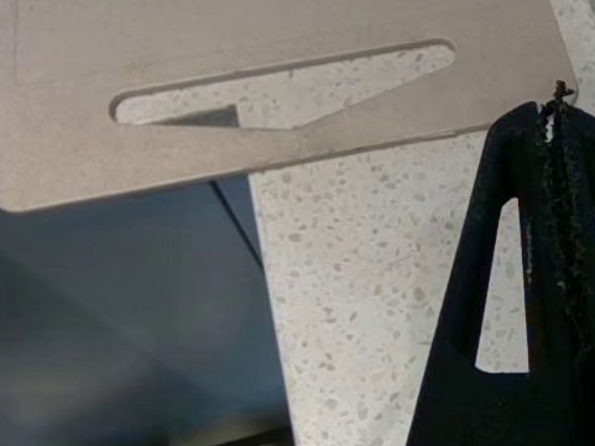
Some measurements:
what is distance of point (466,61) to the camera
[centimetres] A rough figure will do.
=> 35 cm
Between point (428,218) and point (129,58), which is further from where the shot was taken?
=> point (129,58)
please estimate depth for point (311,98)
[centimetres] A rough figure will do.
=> 36 cm
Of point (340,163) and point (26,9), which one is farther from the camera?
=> point (26,9)
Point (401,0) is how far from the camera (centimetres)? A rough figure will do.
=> 37 cm
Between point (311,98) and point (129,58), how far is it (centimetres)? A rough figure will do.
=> 9 cm
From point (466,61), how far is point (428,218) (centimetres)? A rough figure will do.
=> 8 cm
